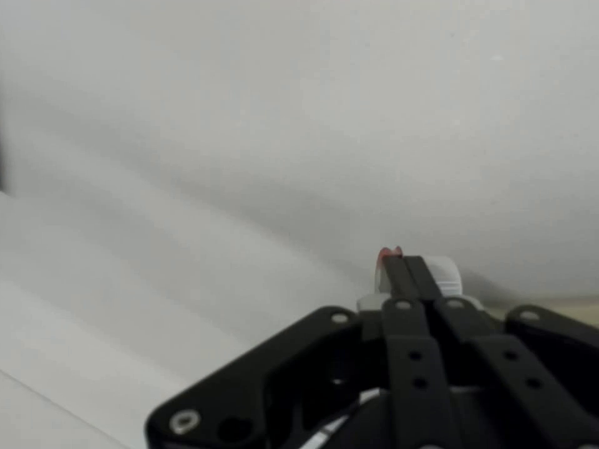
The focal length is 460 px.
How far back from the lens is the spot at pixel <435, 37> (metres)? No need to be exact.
0.20 m
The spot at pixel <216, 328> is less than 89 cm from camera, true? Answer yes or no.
yes
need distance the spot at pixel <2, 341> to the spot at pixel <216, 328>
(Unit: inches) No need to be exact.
12 in
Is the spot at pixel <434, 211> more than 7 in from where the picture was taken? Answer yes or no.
yes
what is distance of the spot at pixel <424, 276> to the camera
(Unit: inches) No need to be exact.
6 in
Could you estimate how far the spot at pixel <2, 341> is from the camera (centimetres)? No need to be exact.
53 cm
